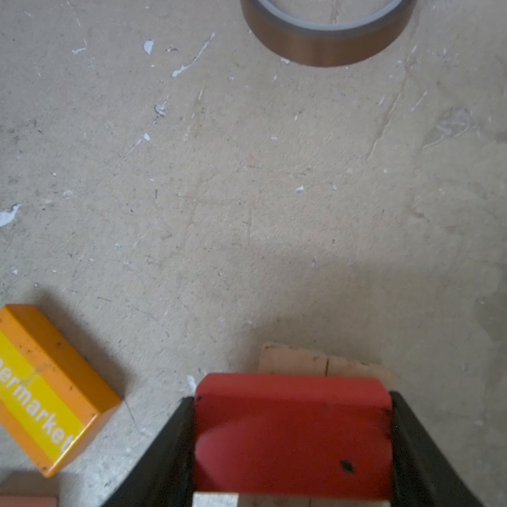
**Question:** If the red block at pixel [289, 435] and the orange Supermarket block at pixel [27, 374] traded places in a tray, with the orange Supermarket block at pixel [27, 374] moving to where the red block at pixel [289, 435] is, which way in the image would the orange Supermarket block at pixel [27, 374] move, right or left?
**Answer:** Right

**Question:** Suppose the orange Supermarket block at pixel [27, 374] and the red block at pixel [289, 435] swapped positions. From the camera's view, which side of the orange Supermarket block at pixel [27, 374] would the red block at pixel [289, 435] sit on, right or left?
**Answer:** Left

